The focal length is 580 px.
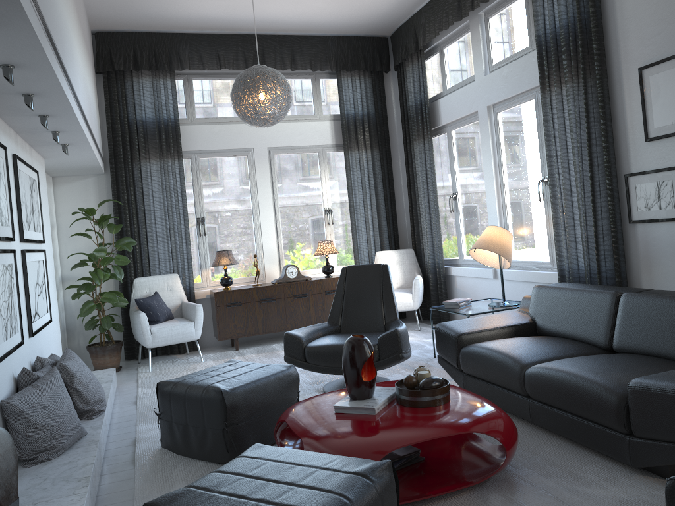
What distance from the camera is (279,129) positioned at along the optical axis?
21.3 feet

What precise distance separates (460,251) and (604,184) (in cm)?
218

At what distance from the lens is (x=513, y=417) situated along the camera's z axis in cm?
312

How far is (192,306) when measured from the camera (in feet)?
18.1

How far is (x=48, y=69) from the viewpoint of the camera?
8.13 feet

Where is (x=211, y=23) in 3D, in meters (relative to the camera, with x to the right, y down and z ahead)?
(-1.28, -2.09, 5.91)

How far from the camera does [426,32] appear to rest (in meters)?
5.88

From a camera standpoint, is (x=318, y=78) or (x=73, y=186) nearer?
(x=73, y=186)

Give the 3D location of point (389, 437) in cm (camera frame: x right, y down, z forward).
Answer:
(20, 80, 223)

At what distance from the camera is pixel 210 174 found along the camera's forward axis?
626 cm

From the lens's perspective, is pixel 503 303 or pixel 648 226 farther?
pixel 503 303

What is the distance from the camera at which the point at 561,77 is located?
4.21 meters

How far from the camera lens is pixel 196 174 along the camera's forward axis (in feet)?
20.3

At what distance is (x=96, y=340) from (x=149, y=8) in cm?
326

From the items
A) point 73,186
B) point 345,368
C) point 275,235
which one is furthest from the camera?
point 275,235

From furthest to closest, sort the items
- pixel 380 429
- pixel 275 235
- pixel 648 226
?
pixel 275 235 > pixel 648 226 > pixel 380 429

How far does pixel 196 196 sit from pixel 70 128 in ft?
8.39

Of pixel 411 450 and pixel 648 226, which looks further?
pixel 648 226

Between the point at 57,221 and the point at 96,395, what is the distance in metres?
2.88

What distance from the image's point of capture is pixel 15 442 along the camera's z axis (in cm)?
270

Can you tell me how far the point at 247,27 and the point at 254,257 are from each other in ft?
7.90

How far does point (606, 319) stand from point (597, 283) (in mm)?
930

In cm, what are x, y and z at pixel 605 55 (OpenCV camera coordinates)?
(178, -116, 387)
